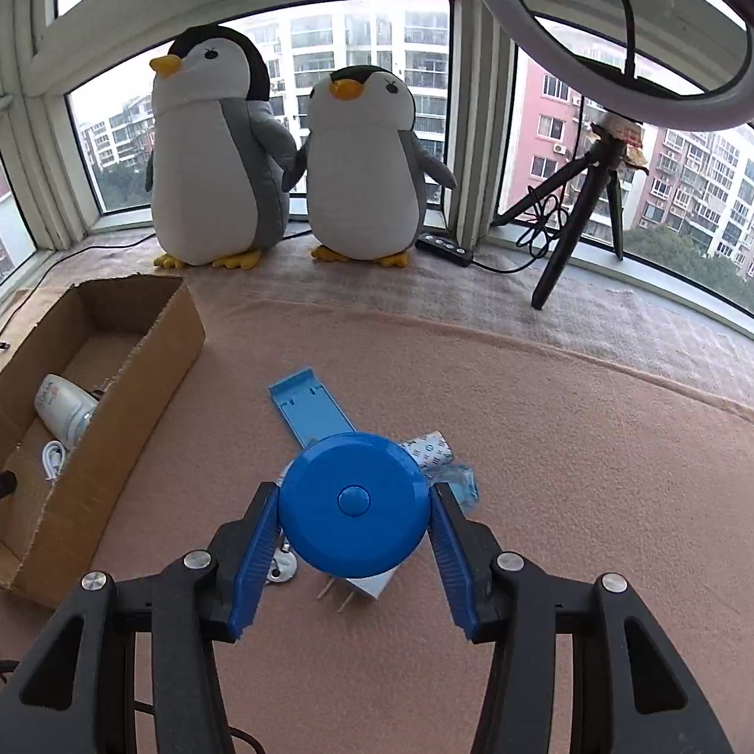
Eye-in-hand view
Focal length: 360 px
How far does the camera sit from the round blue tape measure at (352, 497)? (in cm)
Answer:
The camera is 10.6 centimetres from the round blue tape measure at (352, 497).
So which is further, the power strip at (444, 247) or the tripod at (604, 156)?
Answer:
It would be the power strip.
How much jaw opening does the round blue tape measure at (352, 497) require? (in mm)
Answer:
Roughly 46 millimetres.
